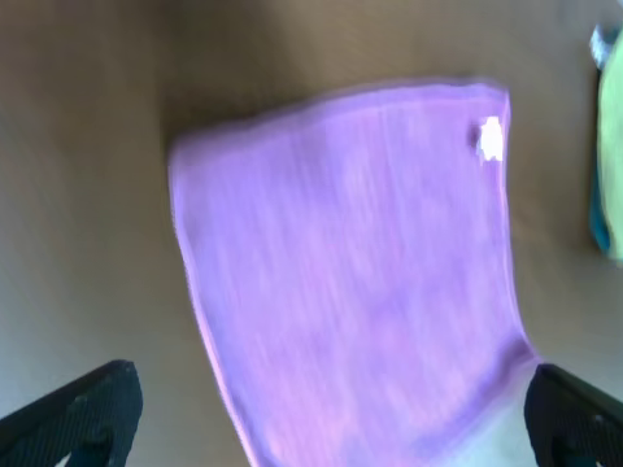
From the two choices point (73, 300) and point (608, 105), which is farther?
point (608, 105)

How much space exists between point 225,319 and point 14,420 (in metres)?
0.18

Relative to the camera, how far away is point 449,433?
367mm

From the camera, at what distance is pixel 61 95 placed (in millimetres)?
197

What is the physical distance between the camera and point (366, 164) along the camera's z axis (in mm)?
301

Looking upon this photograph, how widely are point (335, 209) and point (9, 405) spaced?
0.660 ft

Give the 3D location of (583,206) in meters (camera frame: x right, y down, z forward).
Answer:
(0.331, -0.032, 0.497)

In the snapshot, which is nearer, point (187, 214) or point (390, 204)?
point (187, 214)

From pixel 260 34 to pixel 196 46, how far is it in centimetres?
4.2

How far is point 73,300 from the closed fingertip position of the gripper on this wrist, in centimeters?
15.8

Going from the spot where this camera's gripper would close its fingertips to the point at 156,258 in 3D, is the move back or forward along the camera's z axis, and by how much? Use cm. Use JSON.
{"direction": "forward", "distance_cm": 12.8}

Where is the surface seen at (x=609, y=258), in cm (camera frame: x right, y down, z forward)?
(40.1, 3.4, 54.7)

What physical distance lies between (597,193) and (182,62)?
0.51m

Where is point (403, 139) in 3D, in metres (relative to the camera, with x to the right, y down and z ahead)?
(0.070, -0.072, 0.320)

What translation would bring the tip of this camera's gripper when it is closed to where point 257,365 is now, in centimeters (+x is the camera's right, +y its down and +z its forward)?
(-3.6, 4.6, 16.3)

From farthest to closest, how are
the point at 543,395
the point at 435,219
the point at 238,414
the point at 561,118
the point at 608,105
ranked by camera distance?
1. the point at 608,105
2. the point at 561,118
3. the point at 435,219
4. the point at 238,414
5. the point at 543,395

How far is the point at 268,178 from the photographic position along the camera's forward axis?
0.26m

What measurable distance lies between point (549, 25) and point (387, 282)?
35.0 centimetres

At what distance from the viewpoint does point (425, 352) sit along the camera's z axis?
0.34 m

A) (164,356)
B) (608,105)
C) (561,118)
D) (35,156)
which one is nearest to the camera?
(35,156)

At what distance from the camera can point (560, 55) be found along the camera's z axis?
1.490ft

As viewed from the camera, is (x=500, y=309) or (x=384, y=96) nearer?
(x=384, y=96)

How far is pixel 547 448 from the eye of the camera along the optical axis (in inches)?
3.32

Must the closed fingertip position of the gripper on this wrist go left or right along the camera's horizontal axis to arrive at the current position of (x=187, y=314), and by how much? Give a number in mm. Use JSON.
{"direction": "left", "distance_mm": 71}

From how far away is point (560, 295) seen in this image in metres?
0.47

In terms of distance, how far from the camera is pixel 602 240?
517mm

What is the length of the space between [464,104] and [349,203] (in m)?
0.15
